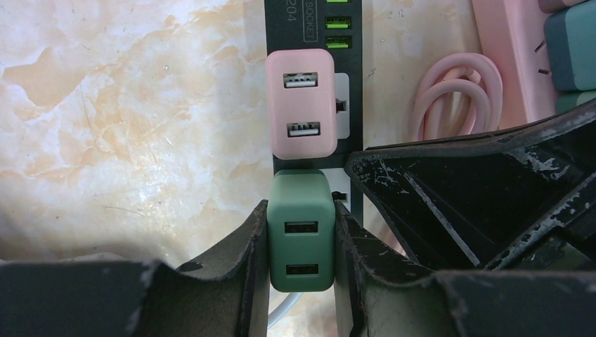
Imagine a barrier running down the left edge of the frame. Which would be nearer to it sideways, the pink power strip at (509, 19) or the black power strip at (307, 24)?
1. the pink power strip 2. the black power strip
2. the black power strip
Which thirds line could the pink power strip at (509, 19) reach without crossing the centre of the frame: right or left?
1. left 2. right
2. right
Would the pink power strip at (509, 19) need a longer hook than the pink charger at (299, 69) to pull it in to the camera?
1. yes 2. no
1. yes
